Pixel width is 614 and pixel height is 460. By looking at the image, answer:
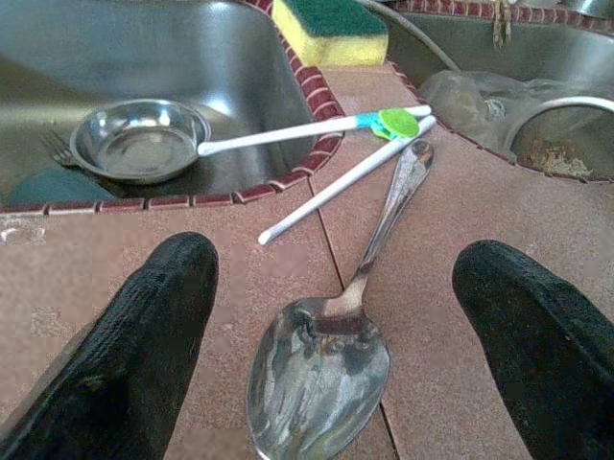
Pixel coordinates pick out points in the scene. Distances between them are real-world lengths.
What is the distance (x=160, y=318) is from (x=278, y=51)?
0.312 m

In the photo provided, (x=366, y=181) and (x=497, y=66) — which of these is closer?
(x=366, y=181)

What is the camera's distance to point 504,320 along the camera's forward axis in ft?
0.267

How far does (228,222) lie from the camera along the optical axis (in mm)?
170

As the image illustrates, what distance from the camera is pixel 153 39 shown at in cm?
40.9

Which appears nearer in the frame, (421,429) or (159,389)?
(159,389)

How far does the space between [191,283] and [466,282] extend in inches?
2.58

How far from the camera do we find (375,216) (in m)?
0.184

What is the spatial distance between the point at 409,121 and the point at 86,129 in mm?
355

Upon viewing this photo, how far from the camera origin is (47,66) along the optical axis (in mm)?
407

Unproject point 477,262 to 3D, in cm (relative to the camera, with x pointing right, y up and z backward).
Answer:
(4.0, -0.8, -9.2)

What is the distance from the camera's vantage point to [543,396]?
0.227 ft

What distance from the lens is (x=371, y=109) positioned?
254 mm

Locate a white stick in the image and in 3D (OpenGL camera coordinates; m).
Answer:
[337, 188], at (0.014, 0.020, -0.191)

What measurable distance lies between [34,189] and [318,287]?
267 mm

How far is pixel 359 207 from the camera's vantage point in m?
0.187

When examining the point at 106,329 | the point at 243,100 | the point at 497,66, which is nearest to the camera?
the point at 106,329

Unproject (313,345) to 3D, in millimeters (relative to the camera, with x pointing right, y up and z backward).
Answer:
(1, -38, -128)
